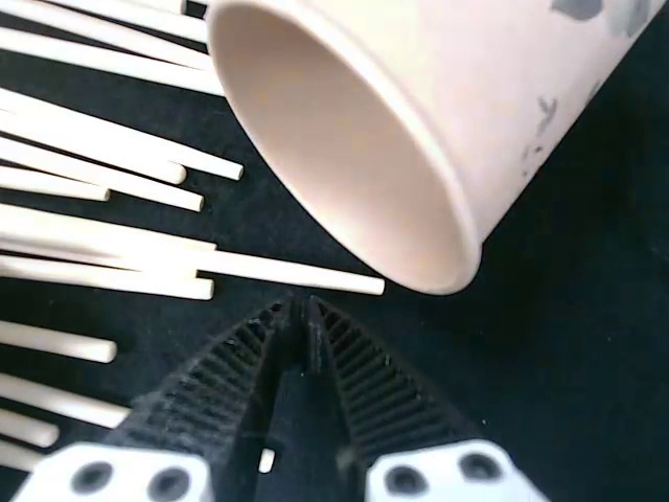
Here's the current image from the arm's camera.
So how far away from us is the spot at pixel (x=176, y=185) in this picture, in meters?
0.136 meters

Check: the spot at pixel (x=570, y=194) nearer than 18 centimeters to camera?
Yes

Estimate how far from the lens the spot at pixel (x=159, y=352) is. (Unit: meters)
0.134 meters

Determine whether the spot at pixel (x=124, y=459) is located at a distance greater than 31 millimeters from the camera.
Yes

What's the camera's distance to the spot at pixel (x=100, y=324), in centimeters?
13.4 centimeters

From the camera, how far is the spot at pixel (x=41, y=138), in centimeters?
13.5 centimeters

